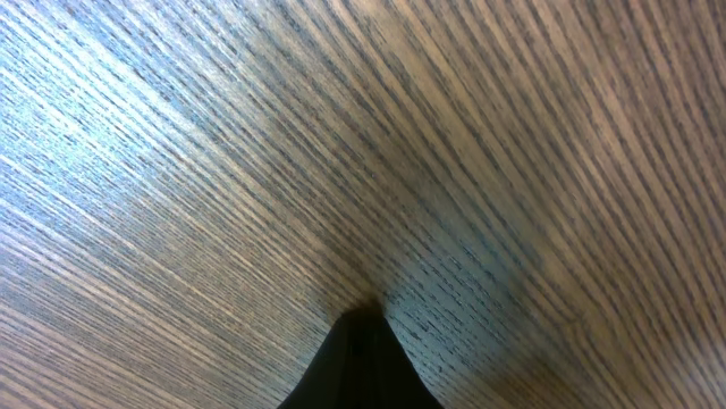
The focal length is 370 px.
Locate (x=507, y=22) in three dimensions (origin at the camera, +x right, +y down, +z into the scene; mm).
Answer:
(26, -34, 67)

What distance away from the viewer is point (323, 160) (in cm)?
7.7

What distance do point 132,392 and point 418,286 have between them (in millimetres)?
88

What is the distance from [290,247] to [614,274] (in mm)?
80

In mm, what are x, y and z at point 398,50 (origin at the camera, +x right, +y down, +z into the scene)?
(6, -29, 69)

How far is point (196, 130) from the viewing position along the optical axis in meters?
0.074

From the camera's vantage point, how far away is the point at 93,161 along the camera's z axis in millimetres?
76

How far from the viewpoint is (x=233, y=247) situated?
0.085 m

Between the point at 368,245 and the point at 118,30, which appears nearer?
the point at 118,30

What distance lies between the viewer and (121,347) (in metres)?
0.097

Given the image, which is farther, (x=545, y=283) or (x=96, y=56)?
(x=545, y=283)

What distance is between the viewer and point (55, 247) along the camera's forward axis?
84 millimetres

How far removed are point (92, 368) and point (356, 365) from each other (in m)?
0.080

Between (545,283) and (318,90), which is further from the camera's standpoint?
(545,283)

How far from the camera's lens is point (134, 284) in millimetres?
89

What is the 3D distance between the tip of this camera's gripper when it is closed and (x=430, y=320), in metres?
0.019

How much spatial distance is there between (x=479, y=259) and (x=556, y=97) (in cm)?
3.9

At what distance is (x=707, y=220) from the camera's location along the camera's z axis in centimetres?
8.6

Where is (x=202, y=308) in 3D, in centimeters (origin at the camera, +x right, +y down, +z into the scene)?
(-4.1, 2.6, 9.3)

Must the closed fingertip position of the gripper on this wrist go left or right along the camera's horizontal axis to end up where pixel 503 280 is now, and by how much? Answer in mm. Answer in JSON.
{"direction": "right", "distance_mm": 35}

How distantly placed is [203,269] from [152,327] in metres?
0.024

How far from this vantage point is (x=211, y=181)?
7.9 cm

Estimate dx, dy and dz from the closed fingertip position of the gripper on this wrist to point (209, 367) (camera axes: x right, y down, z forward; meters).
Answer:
(-0.042, 0.011, 0.006)

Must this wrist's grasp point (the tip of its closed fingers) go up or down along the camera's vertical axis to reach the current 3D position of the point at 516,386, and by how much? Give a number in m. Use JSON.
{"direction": "down", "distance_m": 0.019}

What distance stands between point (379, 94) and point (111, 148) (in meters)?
0.056
